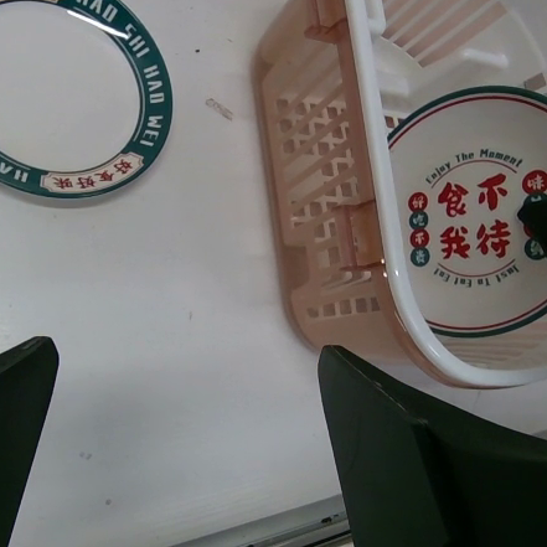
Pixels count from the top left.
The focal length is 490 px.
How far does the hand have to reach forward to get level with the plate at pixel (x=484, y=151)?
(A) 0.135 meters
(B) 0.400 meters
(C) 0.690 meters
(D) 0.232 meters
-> D
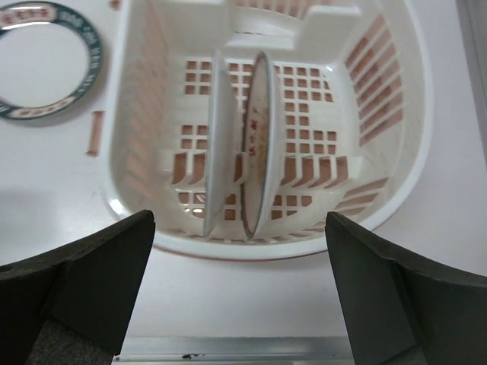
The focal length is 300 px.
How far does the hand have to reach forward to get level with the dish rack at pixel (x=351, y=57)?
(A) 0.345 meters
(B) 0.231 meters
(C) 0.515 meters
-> A
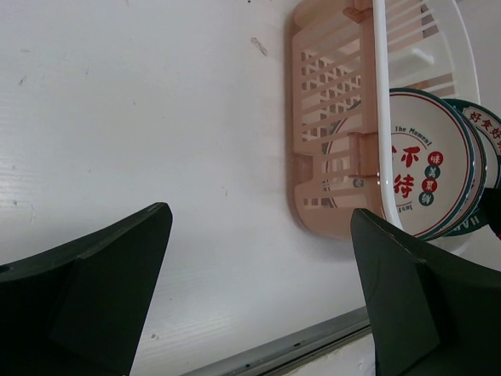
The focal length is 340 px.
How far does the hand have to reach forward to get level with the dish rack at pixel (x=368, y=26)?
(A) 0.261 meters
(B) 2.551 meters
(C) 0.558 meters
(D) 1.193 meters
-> A
